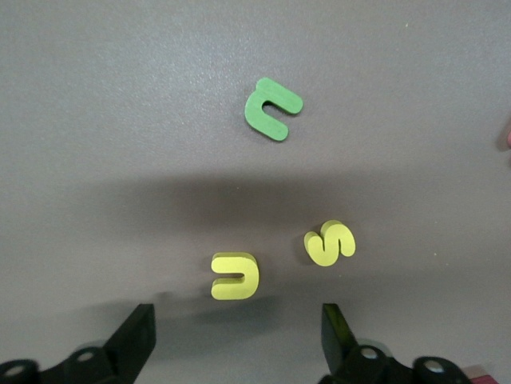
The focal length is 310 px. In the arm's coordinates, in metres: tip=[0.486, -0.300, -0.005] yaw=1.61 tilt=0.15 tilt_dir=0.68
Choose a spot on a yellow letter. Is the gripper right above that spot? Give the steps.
Yellow letter: pixel (235, 288)
Going straight down, the gripper lands at: (238, 308)
Gap right in the image ≈ -0.001 m
Gap up in the image ≈ 0.015 m
Image right, in the arm's axes = (cos(yaw), sin(yaw)) = (cos(1.61), sin(1.61)) = (-0.039, 0.999)
Image up, in the arm's axes = (-sin(yaw), cos(yaw)) = (-0.999, -0.039)
Move = gap right × image right + gap up × image up = -0.001 × (-0.039, 0.999) + 0.015 × (-0.999, -0.039) = (-0.015, -0.002) m
New position = tip + move = (0.486, -0.300) + (-0.015, -0.002) = (0.471, -0.302) m
Distance to move = √((-0.015)² + (-0.002)²) = 0.015 m
Lined up (within 0.02 m)? 0.015 < 0.02, so yes
